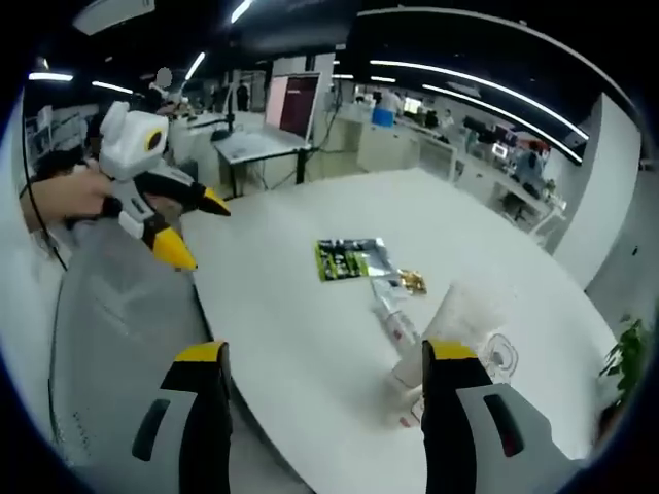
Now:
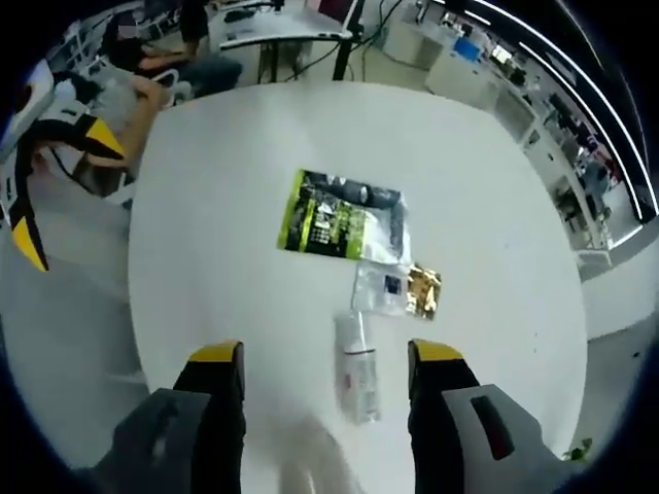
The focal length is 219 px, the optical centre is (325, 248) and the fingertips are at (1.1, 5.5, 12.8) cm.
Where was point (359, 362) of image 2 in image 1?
[397, 317]
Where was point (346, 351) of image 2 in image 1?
[386, 319]
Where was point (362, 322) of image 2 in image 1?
[386, 302]
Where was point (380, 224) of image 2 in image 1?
[372, 257]
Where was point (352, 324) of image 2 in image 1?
[383, 307]
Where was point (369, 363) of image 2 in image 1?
[402, 317]
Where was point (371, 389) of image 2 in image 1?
[412, 329]
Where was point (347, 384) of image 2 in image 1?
[397, 335]
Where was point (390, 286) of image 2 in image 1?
[393, 284]
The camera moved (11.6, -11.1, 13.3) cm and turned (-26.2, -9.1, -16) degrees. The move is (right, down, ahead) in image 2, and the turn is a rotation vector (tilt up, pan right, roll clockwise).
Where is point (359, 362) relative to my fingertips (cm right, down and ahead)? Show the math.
Match in image 1: (397, 317)
Lens distortion: large, but it has little effect on this depth
Without the rotation = (397, 317) rotated by (26.2, 9.1, 16) degrees = (424, 239)
Disparity in y = 239 − 362 = -123 px
Pixels from centre = 239 − 248 = -9 px
Depth = (focal length × move down − pixels from centre × move ahead) / disparity = (219 × (-11.1) − (-9) × 13.3) / (-123) = (-2430.9 − (-119.7)) / (-123) = -2311.2 / (-123) = 18.8 cm
Right of the camera ≈ 3.2 cm
Down from the camera ≈ 11.0 cm
Offset = (right, down, depth) − fingertips = (3.2, 11.0, 18.8) − (1.1, 5.5, 12.8) = (2.1, 5.5, 6.0) cm
Between the fingers? no
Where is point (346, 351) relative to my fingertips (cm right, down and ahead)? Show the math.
Match in image 1: (386, 319)
Lens distortion: small
Without the rotation = (386, 319) rotated by (26.2, 9.1, 16) degrees = (412, 237)
Disparity in y = 237 − 351 = -114 px
Pixels from centre = 237 − 248 = -11 px
Depth = (focal length × move down − pixels from centre × move ahead) / disparity = (219 × (-11.1) − (-11) × 13.3) / (-114) = (-2430.9 − (-146.3)) / (-114) = -2284.6 / (-114) = 20.0 cm
Right of the camera ≈ 2.1 cm
Down from the camera ≈ 10.3 cm
Offset = (right, down, depth) − fingertips = (2.1, 10.3, 20.0) − (1.1, 5.5, 12.8) = (1.0, 4.8, 7.2) cm
Between the fingers? no
